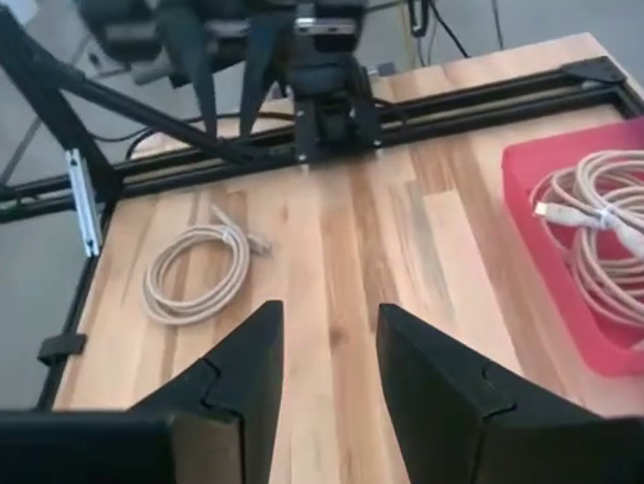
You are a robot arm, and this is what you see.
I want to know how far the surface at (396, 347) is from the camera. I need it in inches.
Around 4 in.
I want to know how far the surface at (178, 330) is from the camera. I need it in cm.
Around 53 cm.
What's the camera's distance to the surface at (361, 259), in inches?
Around 21 in.
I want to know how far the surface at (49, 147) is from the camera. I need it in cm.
Around 257 cm.
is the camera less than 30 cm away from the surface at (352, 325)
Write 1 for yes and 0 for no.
0
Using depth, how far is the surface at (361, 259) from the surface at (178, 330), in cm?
Around 23 cm.
